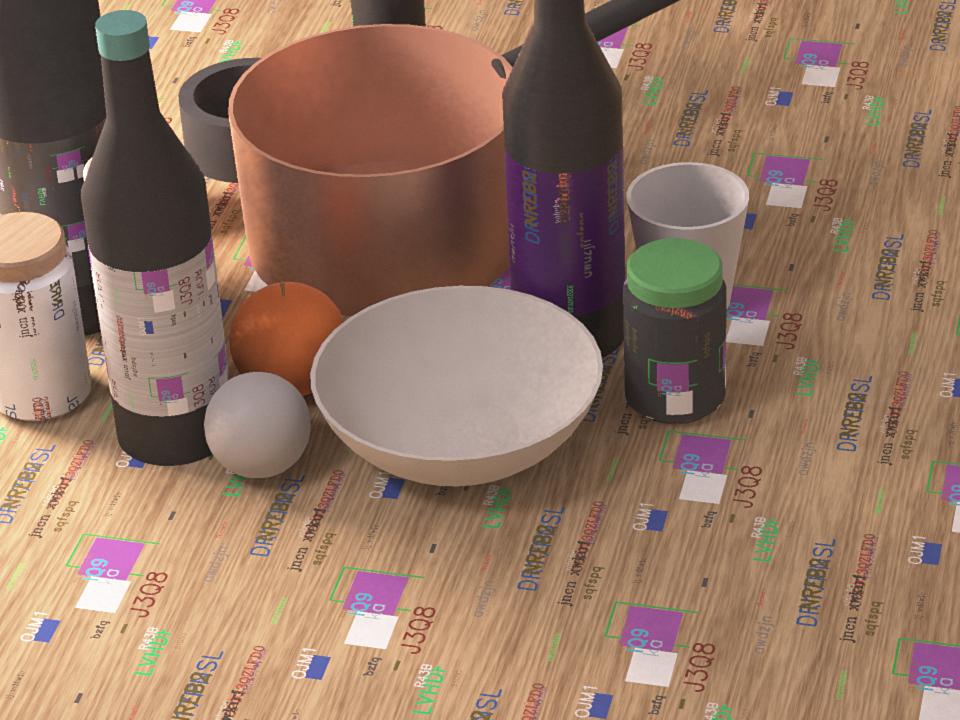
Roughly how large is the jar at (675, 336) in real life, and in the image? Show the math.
True size ≈ 11.8 cm
Edges: (675, 238), (675, 423)
Size in pixels = 423 - 238 = 185 px
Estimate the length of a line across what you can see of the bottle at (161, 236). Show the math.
True size ≈ 7.5 cm
Edges: (88, 245), (211, 230)
Size in pixels = √((211 - 88)² + (245 - 230)²) = 124 px
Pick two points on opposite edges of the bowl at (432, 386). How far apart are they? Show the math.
True size ≈ 18.0 cm
Edges: (311, 386), (598, 386)
Size in pixels = 598 - 311 = 287 px
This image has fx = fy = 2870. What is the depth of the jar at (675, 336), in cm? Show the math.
Distance from the camera = focal length · true size / size in pixels = 2870 · 11.8 / 185 = 183.1 cm
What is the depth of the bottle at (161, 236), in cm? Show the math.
Distance from the camera = focal length · true size / size in pixels = 2870 · 7.5 / 124 = 173.6 cm
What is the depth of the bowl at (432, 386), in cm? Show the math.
Distance from the camera = focal length · true size / size in pixels = 2870 · 18.0 / 287 = 180.0 cm
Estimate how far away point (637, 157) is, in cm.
209.3
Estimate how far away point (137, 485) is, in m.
1.810
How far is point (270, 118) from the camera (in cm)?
202.9
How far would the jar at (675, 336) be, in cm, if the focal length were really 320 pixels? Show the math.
Distance from the camera = focal length · true size / size in pixels = 320 · 11.8 / 185 = 20.4 cm
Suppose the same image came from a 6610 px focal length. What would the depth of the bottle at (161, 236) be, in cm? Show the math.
Distance from the camera = focal length · true size / size in pixels = 6610 · 7.5 / 124 = 399.8 cm
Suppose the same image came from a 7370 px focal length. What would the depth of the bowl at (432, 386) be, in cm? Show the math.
Distance from the camera = focal length · true size / size in pixels = 7370 · 18.0 / 287 = 462.2 cm
